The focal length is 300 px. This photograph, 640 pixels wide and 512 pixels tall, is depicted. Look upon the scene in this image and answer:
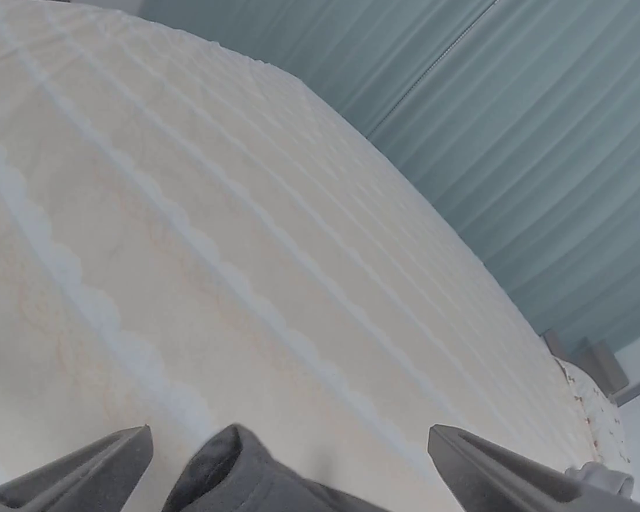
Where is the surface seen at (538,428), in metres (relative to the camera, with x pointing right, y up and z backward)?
(0.372, -0.275, -0.396)

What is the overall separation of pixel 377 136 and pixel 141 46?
111.3 cm

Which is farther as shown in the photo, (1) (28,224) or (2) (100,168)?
(2) (100,168)

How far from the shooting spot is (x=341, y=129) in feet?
2.76

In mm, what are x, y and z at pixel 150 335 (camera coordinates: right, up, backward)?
(-73, -34, -115)

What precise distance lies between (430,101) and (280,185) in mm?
1174

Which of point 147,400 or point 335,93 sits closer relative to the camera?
point 147,400

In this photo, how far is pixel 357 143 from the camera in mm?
843

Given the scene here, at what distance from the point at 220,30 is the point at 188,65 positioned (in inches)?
53.11

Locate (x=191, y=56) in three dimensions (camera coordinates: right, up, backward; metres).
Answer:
(-0.210, 0.351, -0.442)

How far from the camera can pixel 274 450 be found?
0.12 metres

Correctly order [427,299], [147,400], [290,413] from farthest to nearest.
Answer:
1. [427,299]
2. [290,413]
3. [147,400]

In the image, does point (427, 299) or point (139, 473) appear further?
point (427, 299)

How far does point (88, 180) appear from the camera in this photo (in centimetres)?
14.3

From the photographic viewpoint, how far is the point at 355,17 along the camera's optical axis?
1147 millimetres

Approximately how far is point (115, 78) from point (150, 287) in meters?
0.25

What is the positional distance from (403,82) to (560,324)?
4.547 ft

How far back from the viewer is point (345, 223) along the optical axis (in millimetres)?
352

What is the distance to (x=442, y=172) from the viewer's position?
1.27 metres

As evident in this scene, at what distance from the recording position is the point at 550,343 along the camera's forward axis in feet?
4.26

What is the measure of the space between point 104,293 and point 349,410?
0.14m

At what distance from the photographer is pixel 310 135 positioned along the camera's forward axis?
0.54m

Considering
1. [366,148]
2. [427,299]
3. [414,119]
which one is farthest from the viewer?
[414,119]
